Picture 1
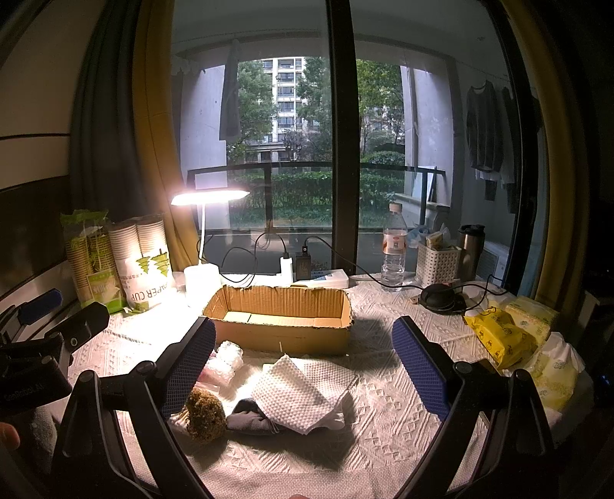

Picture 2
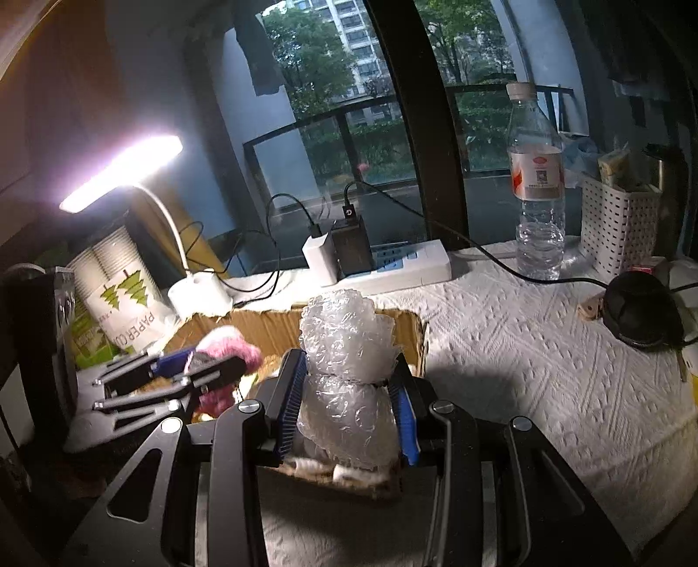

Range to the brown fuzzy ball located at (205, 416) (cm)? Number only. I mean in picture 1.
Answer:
20.8
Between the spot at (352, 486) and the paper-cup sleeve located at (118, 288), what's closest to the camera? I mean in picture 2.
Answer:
spot at (352, 486)
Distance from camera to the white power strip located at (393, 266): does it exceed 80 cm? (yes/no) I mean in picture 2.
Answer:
No.
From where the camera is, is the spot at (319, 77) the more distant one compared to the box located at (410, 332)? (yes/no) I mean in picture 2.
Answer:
Yes.
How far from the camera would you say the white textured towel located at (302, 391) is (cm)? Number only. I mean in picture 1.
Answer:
25.6
